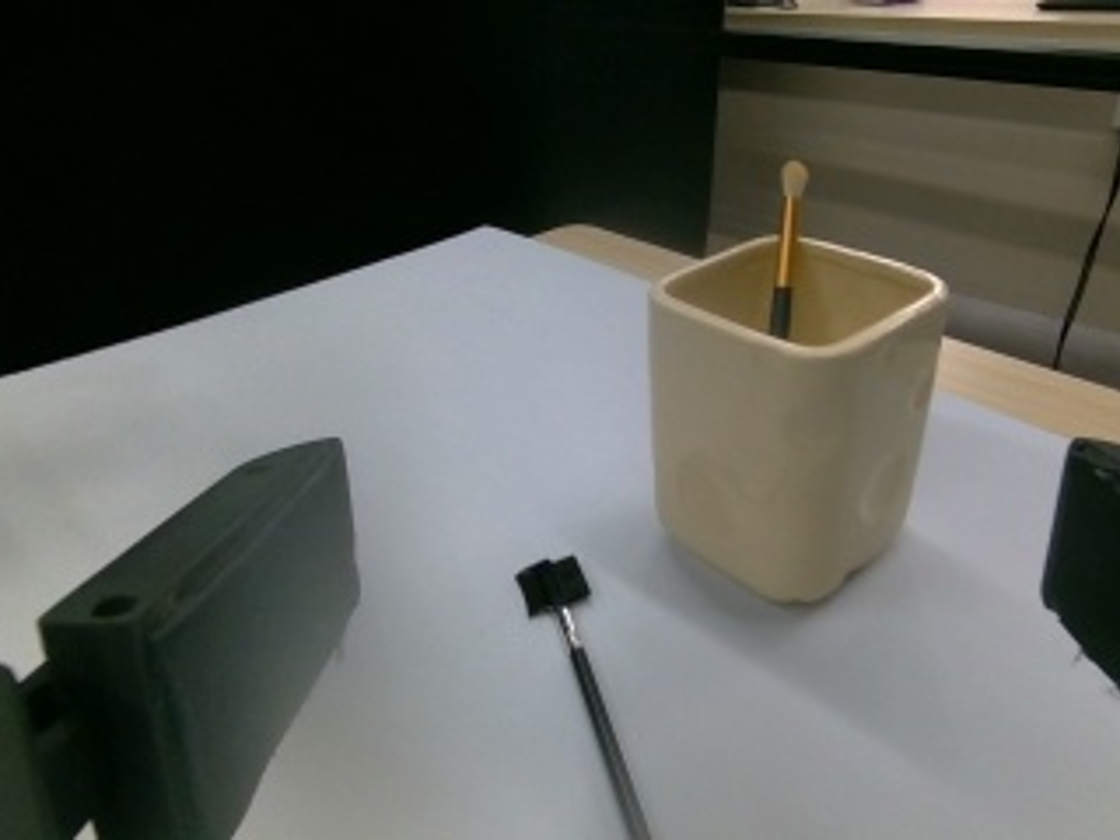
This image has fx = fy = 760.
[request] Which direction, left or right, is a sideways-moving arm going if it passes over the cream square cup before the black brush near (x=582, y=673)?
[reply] left
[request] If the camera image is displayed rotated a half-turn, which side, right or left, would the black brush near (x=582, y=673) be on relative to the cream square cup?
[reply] right
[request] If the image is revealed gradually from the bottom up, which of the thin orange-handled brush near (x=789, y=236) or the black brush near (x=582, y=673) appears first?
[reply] the black brush
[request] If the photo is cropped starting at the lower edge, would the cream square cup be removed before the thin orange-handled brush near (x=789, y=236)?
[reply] yes
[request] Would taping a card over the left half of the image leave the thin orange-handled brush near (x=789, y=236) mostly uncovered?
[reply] yes
